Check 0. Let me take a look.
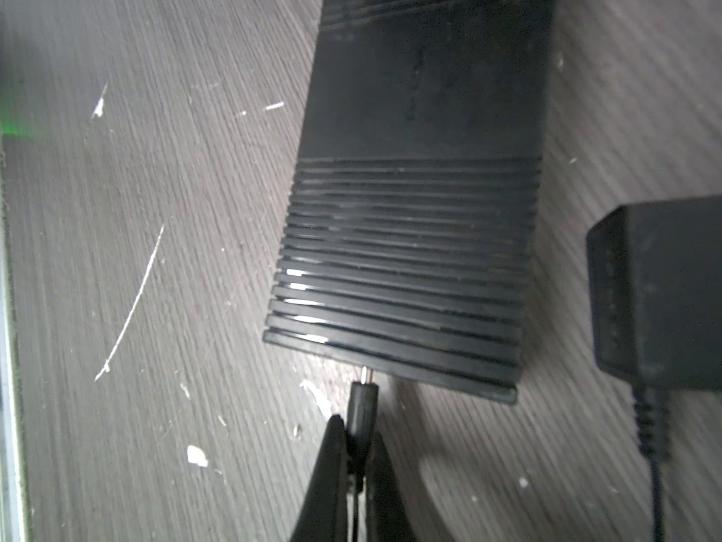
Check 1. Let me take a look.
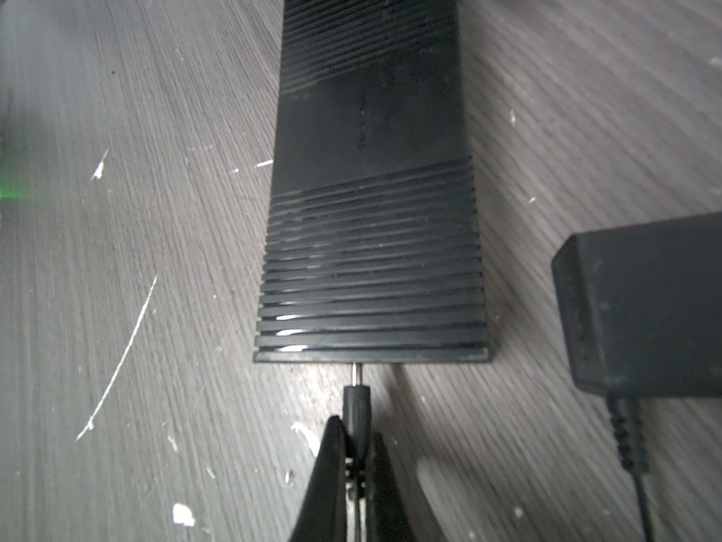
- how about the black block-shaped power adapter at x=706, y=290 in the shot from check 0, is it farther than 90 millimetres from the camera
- Nope
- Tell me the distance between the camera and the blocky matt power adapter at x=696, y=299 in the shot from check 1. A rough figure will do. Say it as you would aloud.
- Sixty millimetres
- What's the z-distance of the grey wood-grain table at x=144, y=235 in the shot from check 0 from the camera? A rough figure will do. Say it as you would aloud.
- One hundred fifty-five millimetres
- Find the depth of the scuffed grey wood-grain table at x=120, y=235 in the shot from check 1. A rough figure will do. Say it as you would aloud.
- One hundred seventy-three millimetres
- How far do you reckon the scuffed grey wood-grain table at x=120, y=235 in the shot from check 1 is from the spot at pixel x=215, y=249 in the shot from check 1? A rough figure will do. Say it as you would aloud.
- Seventy-two millimetres
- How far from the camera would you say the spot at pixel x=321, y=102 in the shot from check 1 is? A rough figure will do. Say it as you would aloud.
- One hundred sixteen millimetres
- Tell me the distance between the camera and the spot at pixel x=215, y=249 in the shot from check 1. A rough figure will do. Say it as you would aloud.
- One hundred forty-four millimetres
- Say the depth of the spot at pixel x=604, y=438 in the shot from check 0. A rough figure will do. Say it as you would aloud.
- Seventy-five millimetres
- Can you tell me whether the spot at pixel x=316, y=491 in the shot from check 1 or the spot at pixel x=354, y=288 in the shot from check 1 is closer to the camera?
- The spot at pixel x=316, y=491 in the shot from check 1
